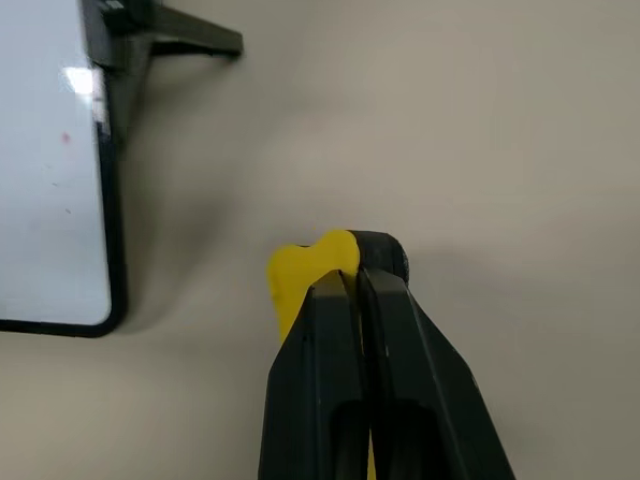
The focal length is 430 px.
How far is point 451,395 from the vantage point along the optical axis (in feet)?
0.203

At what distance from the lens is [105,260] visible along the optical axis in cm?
14.5

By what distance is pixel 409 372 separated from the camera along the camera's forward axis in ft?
0.209

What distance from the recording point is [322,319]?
7.2 centimetres

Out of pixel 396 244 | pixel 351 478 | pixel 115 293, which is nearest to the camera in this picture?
pixel 351 478

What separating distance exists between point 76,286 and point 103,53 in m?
0.079

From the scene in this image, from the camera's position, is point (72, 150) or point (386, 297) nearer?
point (386, 297)

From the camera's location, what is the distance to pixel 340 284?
0.088 meters

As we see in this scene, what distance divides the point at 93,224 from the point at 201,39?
0.076 m

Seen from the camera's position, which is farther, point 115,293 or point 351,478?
point 115,293

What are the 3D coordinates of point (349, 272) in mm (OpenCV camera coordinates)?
(7, 7, 99)

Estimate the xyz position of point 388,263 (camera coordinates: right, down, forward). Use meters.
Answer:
(0.017, 0.006, 0.105)

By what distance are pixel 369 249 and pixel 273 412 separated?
5.2cm

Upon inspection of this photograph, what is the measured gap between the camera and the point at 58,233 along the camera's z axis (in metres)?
0.146

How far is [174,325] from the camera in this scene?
155mm

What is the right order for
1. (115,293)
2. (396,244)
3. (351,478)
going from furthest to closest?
(115,293) → (396,244) → (351,478)

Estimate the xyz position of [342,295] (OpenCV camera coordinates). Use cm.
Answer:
(0.4, 1.0, 7.8)

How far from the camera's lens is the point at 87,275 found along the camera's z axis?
5.77 inches

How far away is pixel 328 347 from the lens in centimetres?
6.6

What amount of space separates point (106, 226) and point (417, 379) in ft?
0.397

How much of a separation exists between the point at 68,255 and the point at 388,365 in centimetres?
12.9

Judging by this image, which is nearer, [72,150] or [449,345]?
[449,345]

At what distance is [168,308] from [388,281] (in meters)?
0.103
